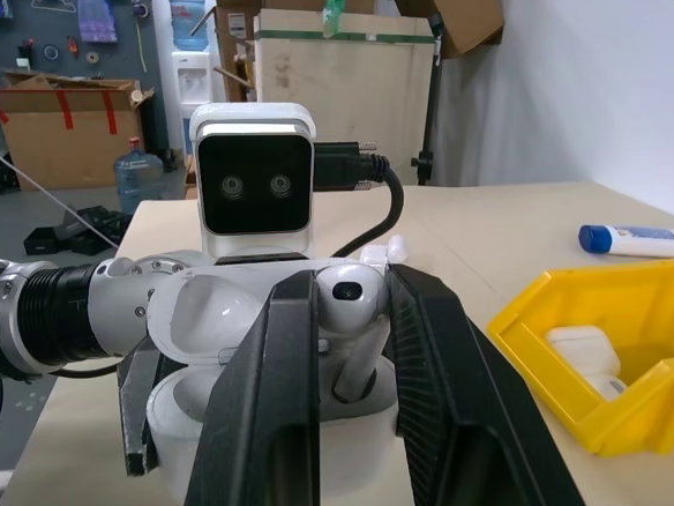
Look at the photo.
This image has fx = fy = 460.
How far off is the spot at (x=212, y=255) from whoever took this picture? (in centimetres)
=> About 17.9 cm.
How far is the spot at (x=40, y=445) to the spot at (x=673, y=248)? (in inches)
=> About 26.7 in.
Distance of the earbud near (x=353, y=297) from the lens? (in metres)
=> About 0.094 m.
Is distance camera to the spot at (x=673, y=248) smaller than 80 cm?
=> Yes.
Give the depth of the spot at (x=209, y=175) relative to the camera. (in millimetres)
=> About 160 mm.
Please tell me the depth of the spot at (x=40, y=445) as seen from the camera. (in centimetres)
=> About 26.4 cm.
